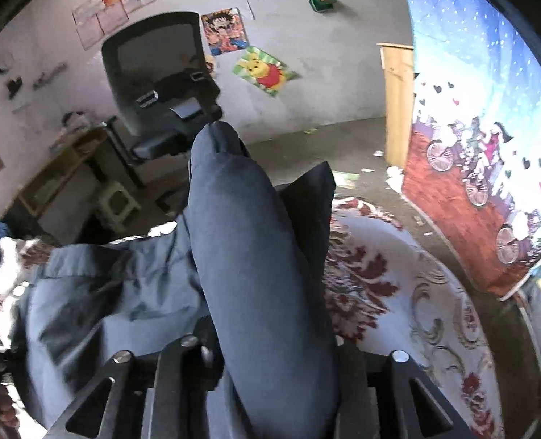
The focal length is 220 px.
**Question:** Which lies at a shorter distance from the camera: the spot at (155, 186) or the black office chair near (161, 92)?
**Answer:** The black office chair near (161, 92), by the look of it.

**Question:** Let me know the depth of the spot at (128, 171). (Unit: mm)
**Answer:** It's about 1552 millimeters away.

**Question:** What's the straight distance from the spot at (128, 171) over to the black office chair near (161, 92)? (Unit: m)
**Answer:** Straight line: 1.178 meters.

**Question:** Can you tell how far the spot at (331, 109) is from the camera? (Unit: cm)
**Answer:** 161.6 centimeters or so.

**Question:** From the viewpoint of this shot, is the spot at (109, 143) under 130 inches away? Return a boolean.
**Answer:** true

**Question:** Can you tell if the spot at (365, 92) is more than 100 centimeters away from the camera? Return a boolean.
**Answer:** true

